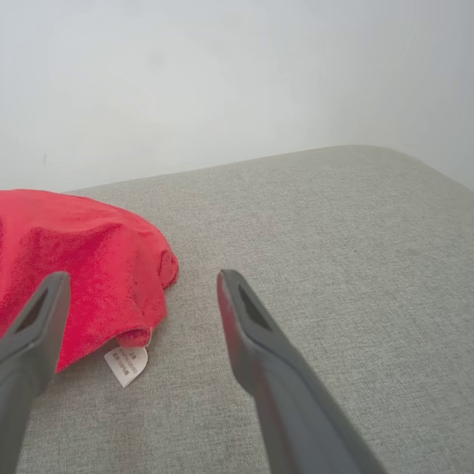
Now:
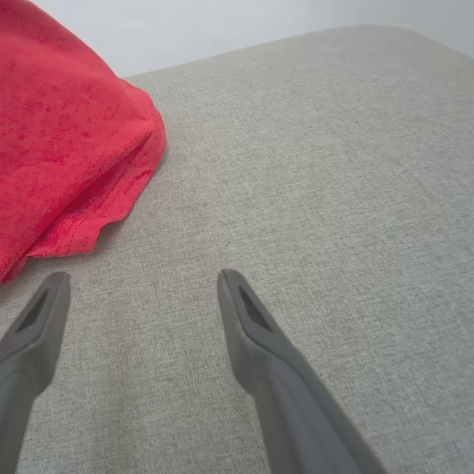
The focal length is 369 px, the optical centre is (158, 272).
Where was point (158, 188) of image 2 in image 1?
[173, 303]
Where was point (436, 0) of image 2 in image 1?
[427, 122]
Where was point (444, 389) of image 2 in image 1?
out of view
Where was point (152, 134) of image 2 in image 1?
[169, 254]
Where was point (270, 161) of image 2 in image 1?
[276, 286]
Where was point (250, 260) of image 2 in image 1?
hidden
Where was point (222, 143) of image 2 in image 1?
[232, 262]
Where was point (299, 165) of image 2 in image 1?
[303, 292]
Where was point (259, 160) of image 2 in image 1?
[266, 283]
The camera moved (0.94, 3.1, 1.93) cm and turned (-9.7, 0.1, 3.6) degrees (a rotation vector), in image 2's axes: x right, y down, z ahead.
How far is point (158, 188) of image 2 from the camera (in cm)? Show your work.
In image 1: (173, 303)
Lens distortion: small
Corrected for the turn = (173, 303) rotated by (9.7, -0.1, -3.6) degrees = (172, 239)
Shift in y = 239 − 188 = 51 px
Pixels from centre = 239 − 272 = -33 px
Depth = (focal length × move down − pixels from centre × move ahead) / shift = (369 × 3.1 − (-33) × 1.93) / 51 = (1143.9 − (-63.69)) / 51 = 1207.59 / 51 = 23.7 cm
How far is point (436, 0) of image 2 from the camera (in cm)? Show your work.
In image 1: (427, 122)
Lens distortion: too large to triangulate
Depth ≈ 51.5 cm
